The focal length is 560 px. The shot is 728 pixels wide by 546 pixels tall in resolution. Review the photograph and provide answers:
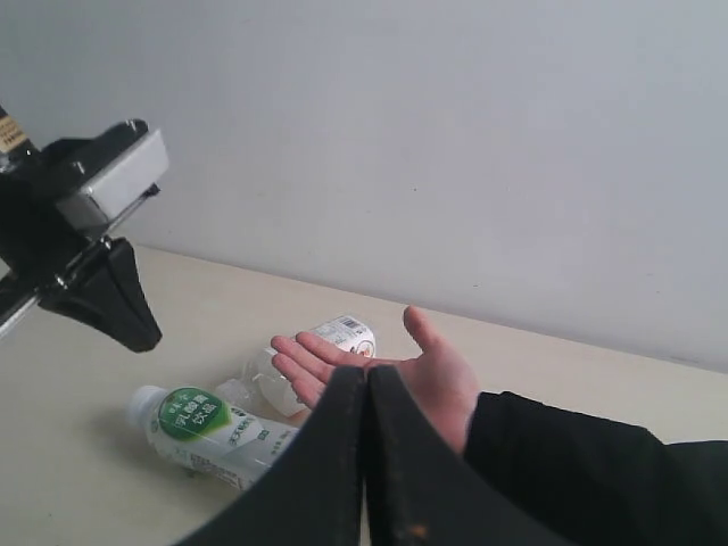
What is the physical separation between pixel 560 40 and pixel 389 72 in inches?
7.41

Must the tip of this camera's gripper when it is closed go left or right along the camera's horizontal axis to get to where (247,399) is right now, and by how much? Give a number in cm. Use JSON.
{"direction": "left", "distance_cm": 10.8}

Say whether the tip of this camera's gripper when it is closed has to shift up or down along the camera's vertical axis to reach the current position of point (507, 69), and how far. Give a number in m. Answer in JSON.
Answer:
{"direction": "up", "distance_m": 0.230}

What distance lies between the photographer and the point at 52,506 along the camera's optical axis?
1.471 feet

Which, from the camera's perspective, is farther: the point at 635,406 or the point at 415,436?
the point at 635,406

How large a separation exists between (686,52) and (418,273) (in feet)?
1.289

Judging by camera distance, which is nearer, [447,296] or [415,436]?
[415,436]

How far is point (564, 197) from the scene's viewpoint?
0.655m

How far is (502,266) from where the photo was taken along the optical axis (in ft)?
2.363

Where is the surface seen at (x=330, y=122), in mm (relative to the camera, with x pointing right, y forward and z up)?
(-40, 713, 164)

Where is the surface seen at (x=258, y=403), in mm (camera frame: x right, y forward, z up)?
(-102, 556, -150)

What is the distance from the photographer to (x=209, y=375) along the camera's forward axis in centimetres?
61.4

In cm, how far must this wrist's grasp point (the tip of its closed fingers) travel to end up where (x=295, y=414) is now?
45.6

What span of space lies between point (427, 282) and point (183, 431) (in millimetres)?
402

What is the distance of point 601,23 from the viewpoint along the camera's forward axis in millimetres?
568

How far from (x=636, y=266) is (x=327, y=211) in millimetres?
393

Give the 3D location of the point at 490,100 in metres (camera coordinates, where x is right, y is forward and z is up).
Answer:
(0.145, 0.636, 0.170)

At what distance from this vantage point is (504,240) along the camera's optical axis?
70.3 centimetres

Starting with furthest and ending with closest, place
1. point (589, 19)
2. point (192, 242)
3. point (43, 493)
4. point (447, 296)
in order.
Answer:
point (192, 242), point (447, 296), point (589, 19), point (43, 493)

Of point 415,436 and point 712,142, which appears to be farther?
point 712,142

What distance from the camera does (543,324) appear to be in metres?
0.738

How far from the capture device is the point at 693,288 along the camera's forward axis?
0.651 meters

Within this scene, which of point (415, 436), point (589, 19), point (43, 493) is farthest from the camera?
point (589, 19)

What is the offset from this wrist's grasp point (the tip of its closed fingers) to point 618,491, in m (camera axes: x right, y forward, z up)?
(0.128, 0.163, -0.088)

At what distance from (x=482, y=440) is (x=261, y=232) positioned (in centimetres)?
56.9

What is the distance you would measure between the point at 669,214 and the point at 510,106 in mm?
212

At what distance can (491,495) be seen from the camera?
0.072 metres
